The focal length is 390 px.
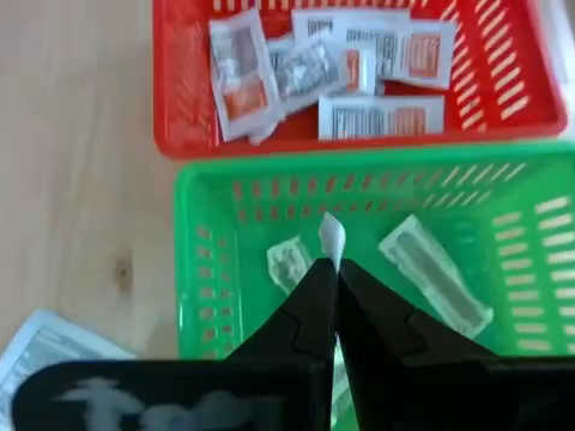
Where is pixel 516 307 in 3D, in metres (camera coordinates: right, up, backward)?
(0.103, -0.041, -0.171)

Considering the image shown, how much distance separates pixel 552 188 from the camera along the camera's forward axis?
5.95 inches

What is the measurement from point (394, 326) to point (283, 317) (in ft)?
0.07

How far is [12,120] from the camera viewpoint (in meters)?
0.19

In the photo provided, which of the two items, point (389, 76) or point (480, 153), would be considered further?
point (389, 76)

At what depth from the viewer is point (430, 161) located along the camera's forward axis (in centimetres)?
13.8

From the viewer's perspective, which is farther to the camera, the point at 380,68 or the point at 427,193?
the point at 380,68

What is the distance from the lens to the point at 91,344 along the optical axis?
0.17 meters

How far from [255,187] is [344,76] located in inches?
3.20

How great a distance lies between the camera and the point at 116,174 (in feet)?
0.61

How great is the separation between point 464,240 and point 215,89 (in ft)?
0.47

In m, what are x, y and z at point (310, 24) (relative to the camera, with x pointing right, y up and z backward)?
(0.012, 0.099, -0.201)

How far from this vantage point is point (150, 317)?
17.3cm

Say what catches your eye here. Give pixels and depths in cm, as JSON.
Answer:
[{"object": "sachet", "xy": [332, 237], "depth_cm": 11.0}]

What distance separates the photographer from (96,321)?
171mm

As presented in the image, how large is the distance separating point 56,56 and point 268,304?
16.2cm

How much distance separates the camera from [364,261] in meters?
0.18
